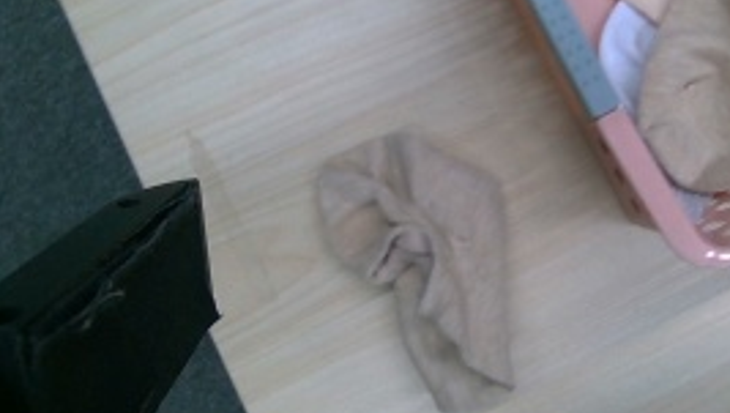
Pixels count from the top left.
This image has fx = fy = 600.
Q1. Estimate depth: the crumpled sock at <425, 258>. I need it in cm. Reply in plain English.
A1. 28.4 centimetres or so.

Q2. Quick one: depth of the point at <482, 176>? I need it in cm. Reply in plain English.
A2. 28.0 centimetres.

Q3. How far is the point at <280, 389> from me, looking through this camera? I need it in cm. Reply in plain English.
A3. Roughly 29.8 centimetres from the viewpoint.

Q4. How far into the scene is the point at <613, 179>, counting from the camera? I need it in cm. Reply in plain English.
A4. The depth is 26.6 centimetres.

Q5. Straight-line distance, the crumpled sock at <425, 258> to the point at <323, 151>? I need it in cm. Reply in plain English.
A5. The distance is about 7.1 centimetres.

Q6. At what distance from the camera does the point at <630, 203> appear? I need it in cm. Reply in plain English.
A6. About 26.3 centimetres.

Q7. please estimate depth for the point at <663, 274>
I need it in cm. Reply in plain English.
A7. The depth is 27.5 centimetres.

